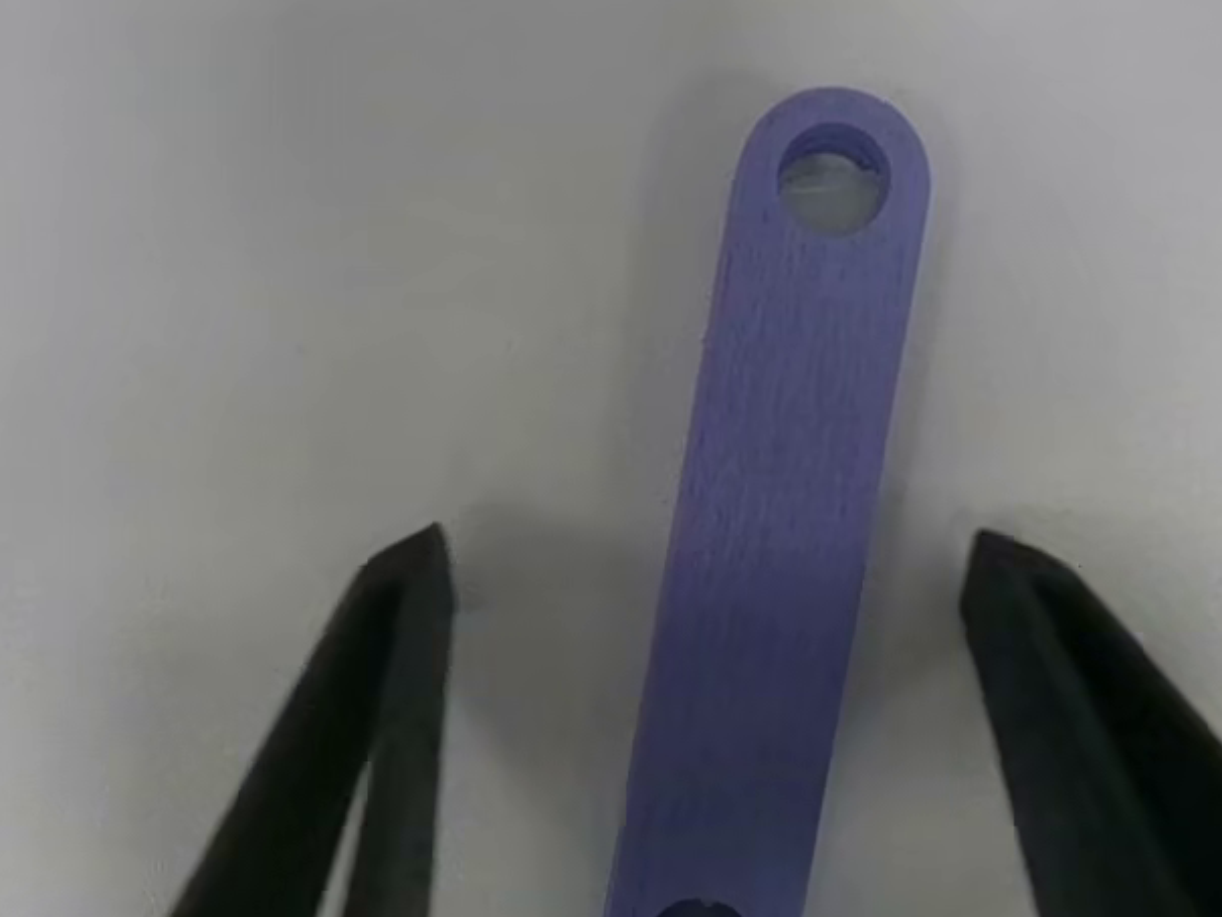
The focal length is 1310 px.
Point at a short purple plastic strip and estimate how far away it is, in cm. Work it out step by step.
Location: (782, 463)
Endpoints: (668, 546), (861, 580)
Span in the image = √((861 − 668)² + (580 − 546)²) = 196 px
Actual span ≈ 1.8 cm
Depth = focal length × actual span / span in the image = 1310 × 1.8 / 196 = 12.0 cm
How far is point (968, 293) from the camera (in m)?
0.13
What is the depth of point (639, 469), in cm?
13.0
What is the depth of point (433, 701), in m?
0.11
